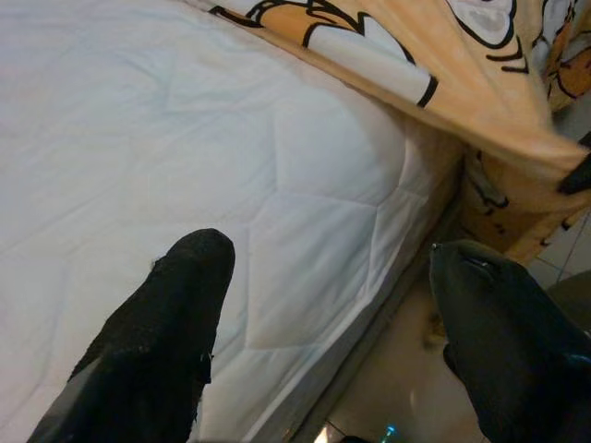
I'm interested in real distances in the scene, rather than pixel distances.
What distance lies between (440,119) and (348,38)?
0.325 feet

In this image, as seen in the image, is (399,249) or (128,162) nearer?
(128,162)

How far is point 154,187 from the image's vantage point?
0.275 meters

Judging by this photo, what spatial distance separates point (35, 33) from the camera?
0.385 meters

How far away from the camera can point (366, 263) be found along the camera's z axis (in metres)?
0.309

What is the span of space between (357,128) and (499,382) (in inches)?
10.24

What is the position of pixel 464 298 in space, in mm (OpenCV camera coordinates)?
(37, 17, 84)

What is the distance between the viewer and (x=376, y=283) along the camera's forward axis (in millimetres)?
322

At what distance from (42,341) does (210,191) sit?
5.42 inches

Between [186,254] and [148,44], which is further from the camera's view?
[148,44]

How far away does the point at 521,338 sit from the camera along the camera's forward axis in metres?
0.064

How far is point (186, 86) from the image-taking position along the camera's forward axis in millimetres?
324

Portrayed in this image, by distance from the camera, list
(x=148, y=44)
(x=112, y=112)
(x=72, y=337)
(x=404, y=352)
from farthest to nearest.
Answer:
(x=404, y=352), (x=148, y=44), (x=112, y=112), (x=72, y=337)

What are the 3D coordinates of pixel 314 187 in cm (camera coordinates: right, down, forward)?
(1.3, -2.6, 28.5)

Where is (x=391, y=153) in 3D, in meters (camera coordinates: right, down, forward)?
(0.079, -0.057, 0.316)

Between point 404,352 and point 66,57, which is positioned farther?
point 404,352

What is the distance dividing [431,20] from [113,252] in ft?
1.056

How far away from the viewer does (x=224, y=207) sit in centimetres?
26.8

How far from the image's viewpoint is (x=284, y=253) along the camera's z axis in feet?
0.876

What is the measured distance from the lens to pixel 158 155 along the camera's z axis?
28.9cm

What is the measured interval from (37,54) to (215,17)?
17.8 centimetres

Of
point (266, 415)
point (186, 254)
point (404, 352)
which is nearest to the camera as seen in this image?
point (186, 254)

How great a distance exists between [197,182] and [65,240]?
0.097 m
